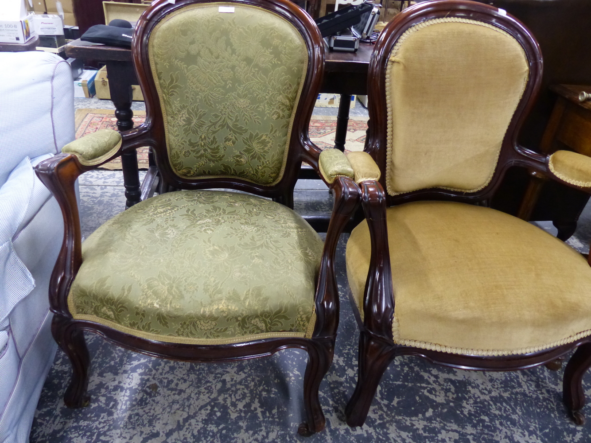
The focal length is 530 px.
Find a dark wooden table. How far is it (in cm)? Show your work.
Position in the image: (125, 77)
Opposite edges: (113, 99), (366, 84)
Apparent size = √((366 − 113)² + (99 − 84)²) = 253 px
Real size ≈ 90.4 cm
Depth = focal length × real size / apparent size = 530 × 90.4 / 253 = 189.4 cm
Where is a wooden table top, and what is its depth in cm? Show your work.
Position in the image: (125, 55)
Opposite edges: (65, 50), (368, 60)
Apparent size = √((368 − 65)² + (60 − 50)²) = 303 px
Real size ≈ 104.2 cm
Depth = focal length × real size / apparent size = 530 × 104.2 / 303 = 182.3 cm
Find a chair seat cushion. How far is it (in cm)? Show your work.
Position in the image: (201, 269)
Opposite edges: (77, 276), (318, 265)
Apparent size = √((318 − 77)² + (276 − 265)²) = 241 px
Real size ≈ 60.5 cm
Depth = focal length × real size / apparent size = 530 × 60.5 / 241 = 133.0 cm
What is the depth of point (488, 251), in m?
1.440
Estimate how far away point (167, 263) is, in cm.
133.6
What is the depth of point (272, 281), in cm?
132.2
